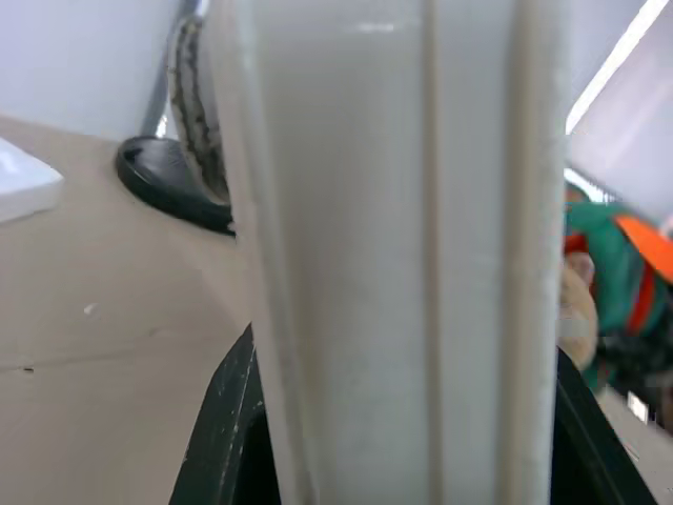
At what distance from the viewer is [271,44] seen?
5.3 centimetres

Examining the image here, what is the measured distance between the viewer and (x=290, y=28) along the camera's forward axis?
0.052m

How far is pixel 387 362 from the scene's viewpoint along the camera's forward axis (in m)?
0.057

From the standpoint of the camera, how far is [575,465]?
60 mm

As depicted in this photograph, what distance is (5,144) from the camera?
1.346 feet

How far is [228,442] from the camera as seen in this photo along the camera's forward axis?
59mm

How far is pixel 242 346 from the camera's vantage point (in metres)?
0.073

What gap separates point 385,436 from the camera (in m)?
0.058

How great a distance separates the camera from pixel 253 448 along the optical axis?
6.0cm
